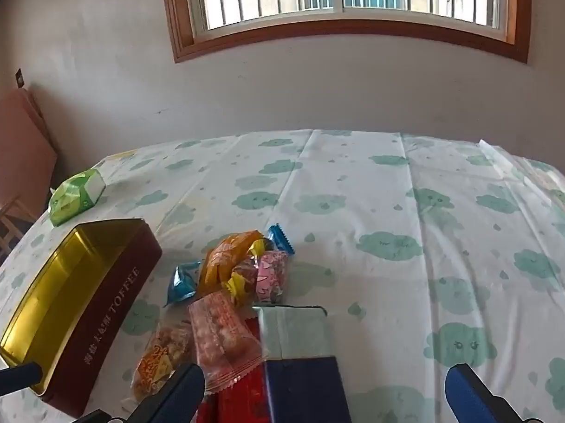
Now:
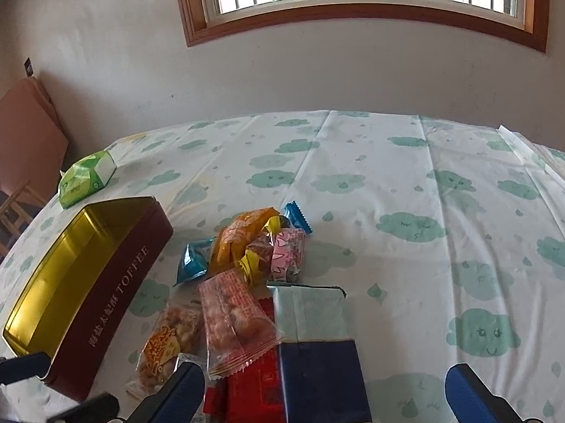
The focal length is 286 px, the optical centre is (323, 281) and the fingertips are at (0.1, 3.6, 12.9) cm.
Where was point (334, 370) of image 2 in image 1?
[317, 385]
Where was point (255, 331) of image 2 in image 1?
[242, 349]
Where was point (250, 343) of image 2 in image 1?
[238, 361]
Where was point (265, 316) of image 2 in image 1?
[251, 335]
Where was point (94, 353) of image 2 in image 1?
[89, 371]
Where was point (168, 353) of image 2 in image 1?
[161, 371]
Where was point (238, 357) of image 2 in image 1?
[227, 374]
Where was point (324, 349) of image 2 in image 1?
[307, 365]
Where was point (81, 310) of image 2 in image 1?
[75, 330]
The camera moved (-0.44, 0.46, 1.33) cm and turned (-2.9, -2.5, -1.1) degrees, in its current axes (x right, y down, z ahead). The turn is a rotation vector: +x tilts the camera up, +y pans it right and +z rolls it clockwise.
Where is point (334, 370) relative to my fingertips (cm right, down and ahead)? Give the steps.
Match in image 1: (317, 385)
Lens distortion: small
Without the rotation = (317, 385) rotated by (2.9, 2.5, 1.1) degrees = (328, 369)
Shift in x = 328 - 334 = -6 px, too small to triangulate
Depth ~ 17.0 cm
Right of the camera ~ 0.7 cm
Down from the camera ~ 5.5 cm
Offset = (right, down, depth) - fingertips = (0.7, 5.5, 17.0) - (0.1, 3.6, 12.9) = (0.6, 1.9, 4.1) cm
Between the fingers? no
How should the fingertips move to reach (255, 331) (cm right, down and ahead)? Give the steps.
Match in image 1: (242, 349)
Lens distortion: small
Without the rotation = (242, 349) rotated by (2.9, 2.5, 1.1) degrees = (255, 332)
Shift in y = 332 - 331 = 1 px, too small to triangulate
Depth ~ 18.2 cm
Right of the camera ~ -4.5 cm
Down from the camera ~ 3.3 cm
Offset = (right, down, depth) - fingertips = (-4.5, 3.3, 18.2) - (0.1, 3.6, 12.9) = (-4.6, -0.3, 5.3) cm
Between the fingers? no
